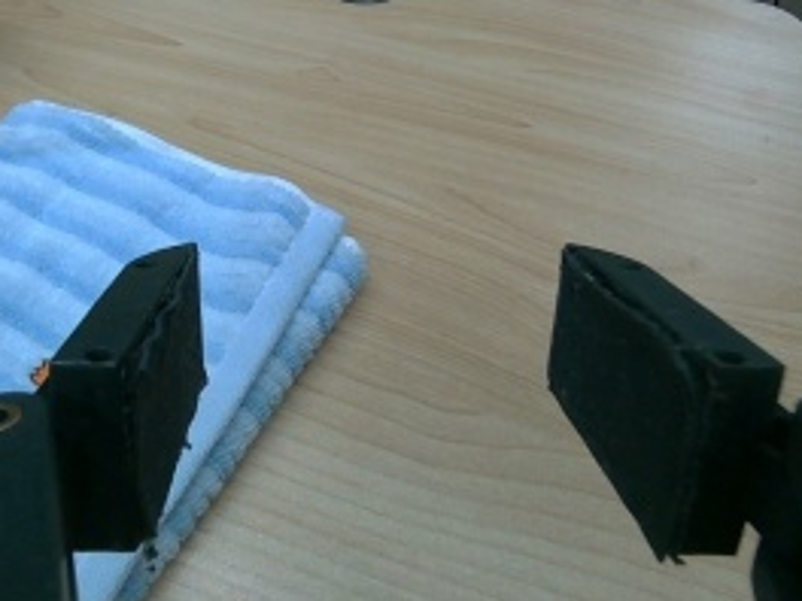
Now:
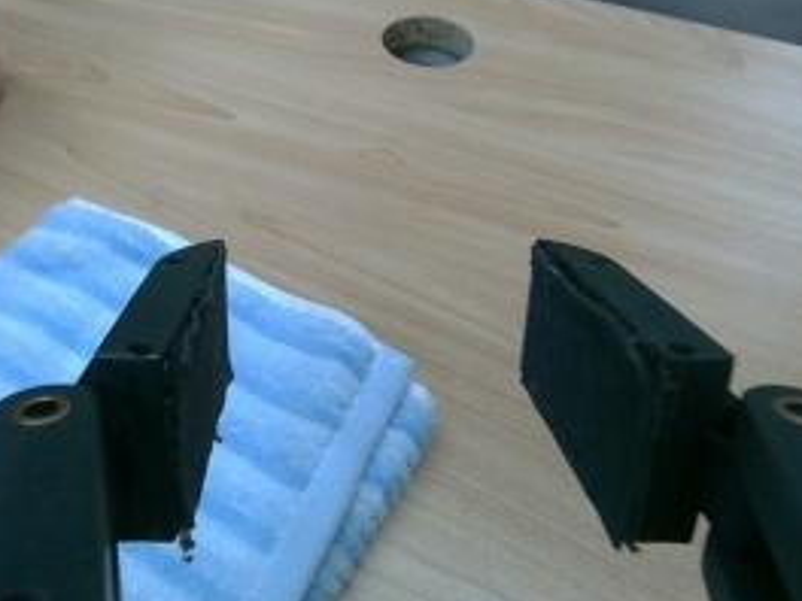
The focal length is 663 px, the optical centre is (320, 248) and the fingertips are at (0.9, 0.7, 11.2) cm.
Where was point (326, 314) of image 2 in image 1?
[266, 179]
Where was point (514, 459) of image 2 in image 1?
[437, 303]
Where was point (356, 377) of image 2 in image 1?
[293, 226]
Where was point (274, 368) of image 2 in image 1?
[220, 228]
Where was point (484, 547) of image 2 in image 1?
[408, 367]
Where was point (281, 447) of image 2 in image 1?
[226, 285]
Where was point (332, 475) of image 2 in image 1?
[272, 300]
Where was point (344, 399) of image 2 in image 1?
[282, 242]
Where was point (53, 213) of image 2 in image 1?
[14, 112]
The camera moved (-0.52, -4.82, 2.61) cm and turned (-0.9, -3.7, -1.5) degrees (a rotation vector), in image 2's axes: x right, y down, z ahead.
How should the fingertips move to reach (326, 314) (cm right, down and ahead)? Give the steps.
Match in image 1: (266, 179)
Lens distortion: small
With the camera's turn undone = (266, 179) rotated by (0.9, 3.7, 1.5) degrees = (311, 168)
Parallax in y = 168 - 314 = -146 px
Pixels from centre = 168 - 248 = -80 px
Depth = (focal length * move down - pixels from centre * move ahead) / parallax = (663 * (-4.82) - (-80) * 2.61) / (-146) = (-3195.66 - (-208.8)) / (-146) = -2986.86 / (-146) = 20.5 cm
Right of the camera = (x - centre x) * depth / focal length = (326 - 320) * 20.5 / 663 = 0.2 cm
Down from the camera = (y - centre y) * depth / focal length = (314 - 248) * 20.5 / 663 = 2.0 cm
Offset = (right, down, depth) - fingertips = (0.2, 2.0, 20.5) - (0.9, 0.7, 11.2) = (-0.7, 1.3, 9.3) cm
Is that point where the fingertips would close? no
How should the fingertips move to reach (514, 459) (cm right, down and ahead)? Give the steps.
Match in image 1: (437, 303)
Lens distortion: small
With the camera's turn undone = (437, 303) rotated by (0.9, 3.7, 1.5) degrees = (480, 297)
Parallax in y = 297 - 459 = -162 px
Pixels from centre = 297 - 248 = 49 px
Depth = (focal length * move down - pixels from centre * move ahead) / parallax = (663 * (-4.82) - 49 * 2.61) / (-162) = (-3195.66 - 127.89) / (-162) = -3323.55 / (-162) = 20.5 cm
Right of the camera = (x - centre x) * depth / focal length = (514 - 320) * 20.5 / 663 = 6.0 cm
Down from the camera = (y - centre y) * depth / focal length = (459 - 248) * 20.5 / 663 = 6.5 cm
Offset = (right, down, depth) - fingertips = (6.0, 6.5, 20.5) - (0.9, 0.7, 11.2) = (5.1, 5.8, 9.3) cm
Is that point where the fingertips would close? no
